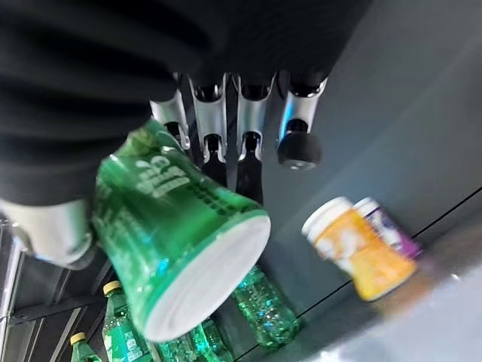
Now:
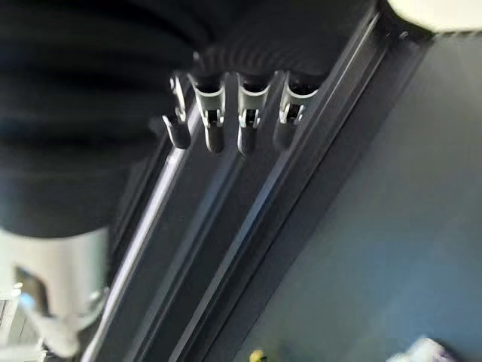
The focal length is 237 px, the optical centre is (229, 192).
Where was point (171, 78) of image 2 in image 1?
on the gripper
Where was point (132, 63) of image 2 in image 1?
on the gripper
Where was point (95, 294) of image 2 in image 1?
moved
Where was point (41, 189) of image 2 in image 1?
on the gripper
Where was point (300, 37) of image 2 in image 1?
on the gripper
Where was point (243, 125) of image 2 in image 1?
moved
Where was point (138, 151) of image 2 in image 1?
on the gripper
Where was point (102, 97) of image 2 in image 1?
on the gripper
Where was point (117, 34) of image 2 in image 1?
on the gripper
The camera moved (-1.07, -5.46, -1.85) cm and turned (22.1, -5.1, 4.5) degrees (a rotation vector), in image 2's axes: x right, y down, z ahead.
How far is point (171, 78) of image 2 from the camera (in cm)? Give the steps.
Match in image 1: it moves with the camera, so can't triangulate
Depth ~ 6.3 cm
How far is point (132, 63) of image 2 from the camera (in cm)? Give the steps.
Match in image 1: it moves with the camera, so can't triangulate
Depth ~ 5.3 cm
